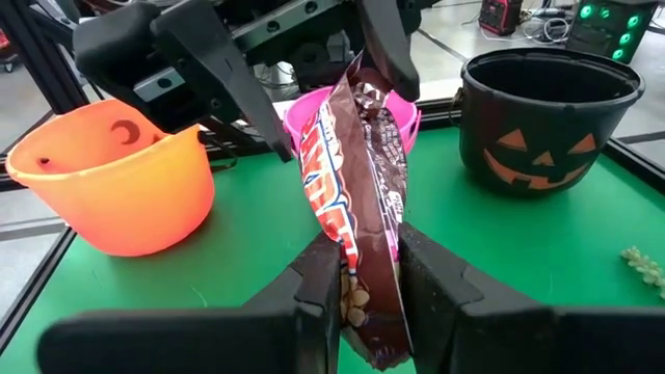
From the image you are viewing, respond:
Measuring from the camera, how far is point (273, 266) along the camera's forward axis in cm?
35.8

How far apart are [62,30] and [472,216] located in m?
0.529

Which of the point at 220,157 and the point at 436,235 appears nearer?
the point at 436,235

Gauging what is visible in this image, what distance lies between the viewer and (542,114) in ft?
1.051

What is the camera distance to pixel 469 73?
0.411 m

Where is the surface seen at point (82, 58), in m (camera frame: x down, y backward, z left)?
(-0.055, -0.145, 0.108)

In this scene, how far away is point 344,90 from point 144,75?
11.3 centimetres

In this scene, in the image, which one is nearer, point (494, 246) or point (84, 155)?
point (494, 246)

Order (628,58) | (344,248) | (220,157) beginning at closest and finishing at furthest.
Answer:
1. (344,248)
2. (220,157)
3. (628,58)

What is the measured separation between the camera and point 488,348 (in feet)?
0.170

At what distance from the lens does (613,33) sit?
2.629 metres

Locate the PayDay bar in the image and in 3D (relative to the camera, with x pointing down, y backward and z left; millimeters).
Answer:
[353,197], at (4, -94, -6)

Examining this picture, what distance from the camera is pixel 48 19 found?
1.257ft

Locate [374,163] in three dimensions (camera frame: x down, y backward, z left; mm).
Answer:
(-6, -99, -13)

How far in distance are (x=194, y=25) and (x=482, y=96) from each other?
0.305 m

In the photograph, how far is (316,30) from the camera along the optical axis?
0.182 m

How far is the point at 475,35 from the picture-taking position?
3.644 meters

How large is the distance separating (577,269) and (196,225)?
406 millimetres
